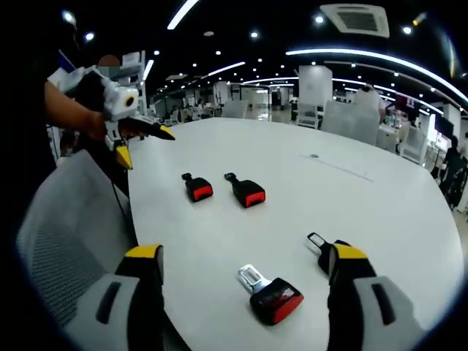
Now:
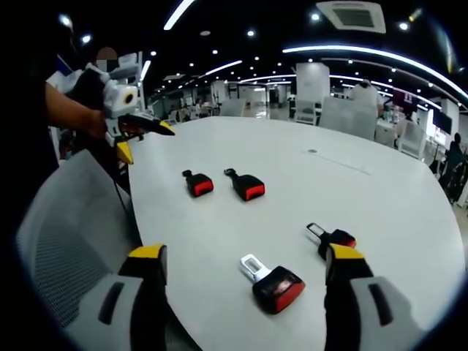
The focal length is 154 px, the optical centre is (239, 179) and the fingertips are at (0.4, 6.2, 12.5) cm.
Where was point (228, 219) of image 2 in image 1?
[227, 226]
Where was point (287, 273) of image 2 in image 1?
[285, 285]
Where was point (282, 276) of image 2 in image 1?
[281, 288]
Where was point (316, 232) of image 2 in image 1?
[316, 242]
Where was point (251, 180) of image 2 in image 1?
[252, 186]
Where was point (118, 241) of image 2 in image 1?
[116, 244]
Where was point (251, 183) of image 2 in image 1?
[252, 190]
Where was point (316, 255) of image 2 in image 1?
[317, 266]
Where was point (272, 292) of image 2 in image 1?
[270, 304]
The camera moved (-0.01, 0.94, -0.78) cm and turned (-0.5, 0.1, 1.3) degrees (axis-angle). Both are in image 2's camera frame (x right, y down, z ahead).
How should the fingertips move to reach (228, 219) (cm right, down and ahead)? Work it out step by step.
In image 1: (227, 226)
Lens distortion: small
Without the rotation = (227, 226) rotated by (0.5, -0.1, -1.3) degrees = (228, 225)
Shift in y = 225 - 219 = 6 px, too small to triangulate
Depth by eye ~ 27.5 cm
Right of the camera ~ -2.0 cm
Down from the camera ~ 7.4 cm
From the fingertips = (right, down, depth) - fingertips = (-2.0, 7.4, 27.5) - (0.4, 6.2, 12.5) = (-2.4, 1.2, 15.0) cm
Is that point where the fingertips would close? no
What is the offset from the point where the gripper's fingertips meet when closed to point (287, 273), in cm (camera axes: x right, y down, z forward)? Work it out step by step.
In image 1: (285, 285)
Lens distortion: too large to triangulate
Depth by eye ~ 14.7 cm
Right of the camera ~ 5.5 cm
Down from the camera ~ 10.9 cm
From the fingertips = (right, down, depth) - fingertips = (5.5, 10.9, 14.7) - (0.4, 6.2, 12.5) = (5.1, 4.7, 2.2) cm
Is that point where the fingertips would close? no
